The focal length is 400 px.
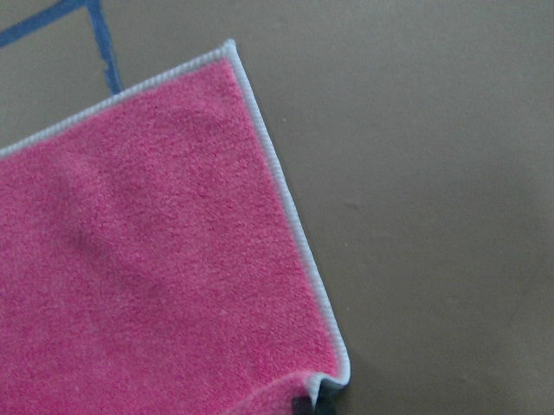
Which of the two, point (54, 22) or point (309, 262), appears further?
point (54, 22)

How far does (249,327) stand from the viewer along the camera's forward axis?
0.673ft

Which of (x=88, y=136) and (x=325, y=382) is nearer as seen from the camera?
(x=325, y=382)

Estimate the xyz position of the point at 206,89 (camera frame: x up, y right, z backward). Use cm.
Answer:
(6.4, -3.9, -21.8)

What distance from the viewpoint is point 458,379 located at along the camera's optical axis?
0.185 meters

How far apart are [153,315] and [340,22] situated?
184mm

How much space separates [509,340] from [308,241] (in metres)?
0.102

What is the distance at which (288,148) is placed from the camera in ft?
0.685

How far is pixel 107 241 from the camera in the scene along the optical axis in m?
0.224

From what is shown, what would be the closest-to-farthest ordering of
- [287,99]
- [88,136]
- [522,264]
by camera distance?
[522,264]
[287,99]
[88,136]

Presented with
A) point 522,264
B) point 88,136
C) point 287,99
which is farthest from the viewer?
point 88,136

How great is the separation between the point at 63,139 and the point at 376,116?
0.180m

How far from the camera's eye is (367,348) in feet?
0.638

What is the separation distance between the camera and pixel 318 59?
0.208m

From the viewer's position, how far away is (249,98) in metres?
0.213

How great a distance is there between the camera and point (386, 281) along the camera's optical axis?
0.194m

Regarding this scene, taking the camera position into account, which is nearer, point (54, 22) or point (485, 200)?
point (485, 200)

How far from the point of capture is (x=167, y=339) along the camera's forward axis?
215mm

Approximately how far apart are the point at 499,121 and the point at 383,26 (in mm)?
73

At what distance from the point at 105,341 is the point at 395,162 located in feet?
0.603

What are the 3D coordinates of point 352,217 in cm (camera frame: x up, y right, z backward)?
(-0.6, 3.7, -19.9)

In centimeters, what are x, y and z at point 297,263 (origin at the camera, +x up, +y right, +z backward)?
(-2.9, 1.0, -20.2)

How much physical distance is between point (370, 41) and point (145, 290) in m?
0.177
